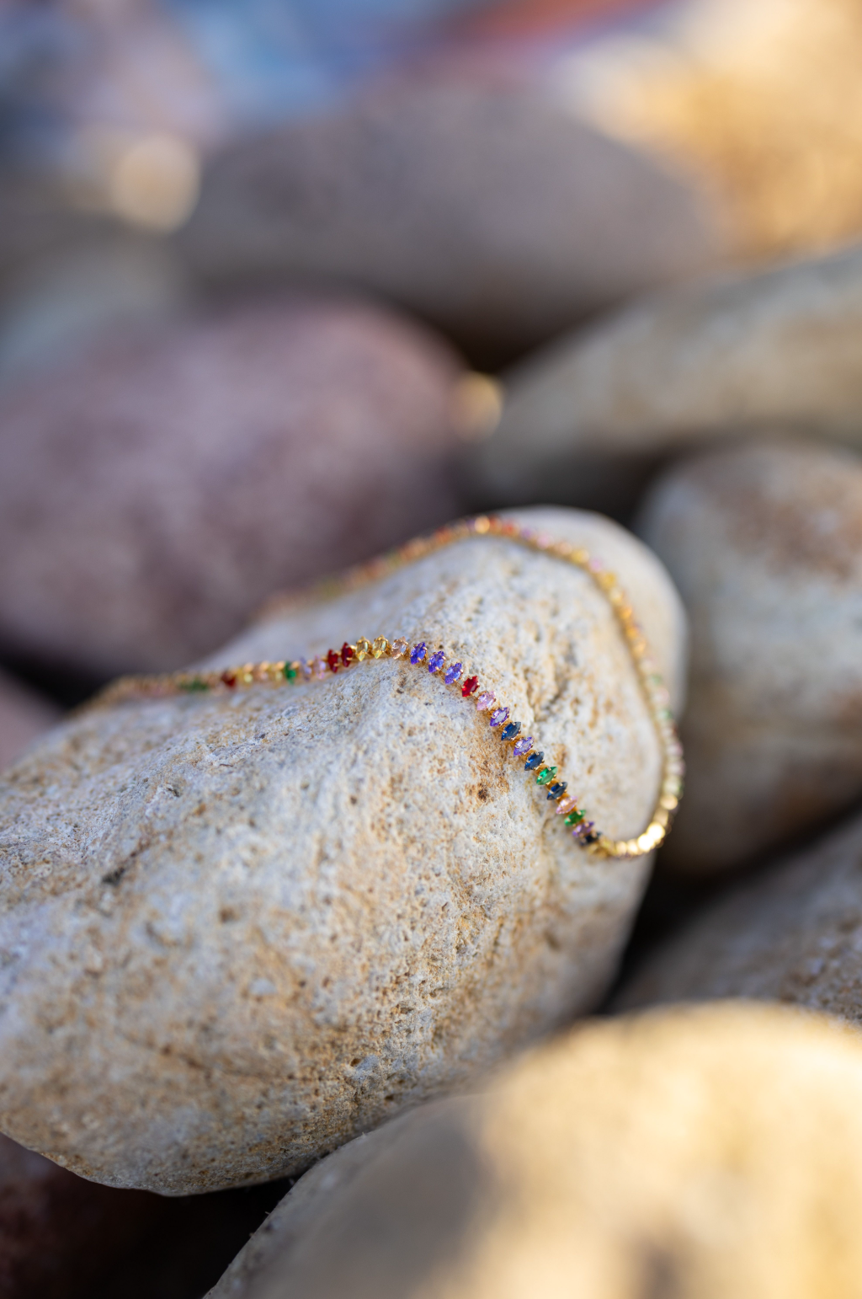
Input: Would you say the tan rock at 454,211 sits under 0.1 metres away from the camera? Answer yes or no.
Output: No.
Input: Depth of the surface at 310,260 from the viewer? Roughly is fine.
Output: Approx. 0.24 metres.
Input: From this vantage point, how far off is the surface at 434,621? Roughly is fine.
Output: Approx. 0.14 metres.
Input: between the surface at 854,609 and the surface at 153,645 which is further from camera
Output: The surface at 153,645.
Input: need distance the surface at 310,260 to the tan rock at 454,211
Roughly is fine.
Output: Approx. 0.03 metres.
